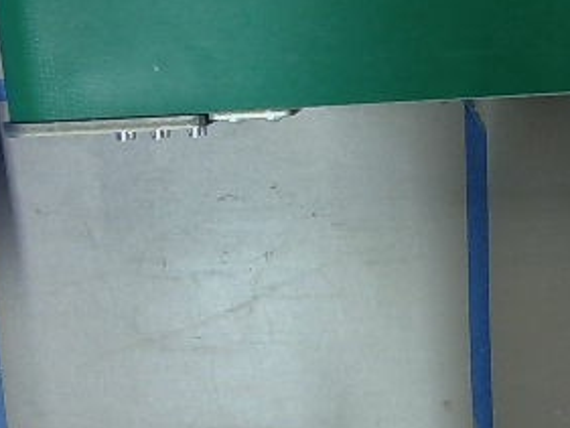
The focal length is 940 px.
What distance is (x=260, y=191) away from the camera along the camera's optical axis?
451 mm

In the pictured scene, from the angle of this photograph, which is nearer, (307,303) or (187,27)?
(187,27)

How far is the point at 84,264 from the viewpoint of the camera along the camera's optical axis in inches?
18.53

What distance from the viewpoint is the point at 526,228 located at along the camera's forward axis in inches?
17.15

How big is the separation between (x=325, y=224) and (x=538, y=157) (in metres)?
0.106

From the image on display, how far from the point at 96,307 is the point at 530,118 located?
22.7 cm

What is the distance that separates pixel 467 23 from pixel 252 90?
0.286 ft

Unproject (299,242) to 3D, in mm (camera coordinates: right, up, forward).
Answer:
(7, -13, 453)

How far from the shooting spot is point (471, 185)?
1.428ft

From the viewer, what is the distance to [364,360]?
46.1 cm

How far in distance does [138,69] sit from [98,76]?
16 millimetres

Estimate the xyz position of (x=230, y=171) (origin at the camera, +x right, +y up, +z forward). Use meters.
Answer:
(-0.025, 0.020, 0.450)

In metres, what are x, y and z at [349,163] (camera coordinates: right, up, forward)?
(0.030, 0.024, 0.442)

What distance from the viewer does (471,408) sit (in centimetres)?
45.9

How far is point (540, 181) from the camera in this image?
430mm

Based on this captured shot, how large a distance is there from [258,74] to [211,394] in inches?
7.10

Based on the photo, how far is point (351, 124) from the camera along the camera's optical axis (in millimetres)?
437

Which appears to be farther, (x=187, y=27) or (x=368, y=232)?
(x=368, y=232)

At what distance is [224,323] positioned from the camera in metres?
0.467

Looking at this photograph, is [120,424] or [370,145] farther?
[120,424]

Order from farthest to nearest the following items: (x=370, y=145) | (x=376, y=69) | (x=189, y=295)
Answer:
(x=189, y=295) > (x=370, y=145) > (x=376, y=69)

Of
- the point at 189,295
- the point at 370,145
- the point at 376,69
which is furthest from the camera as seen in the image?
the point at 189,295
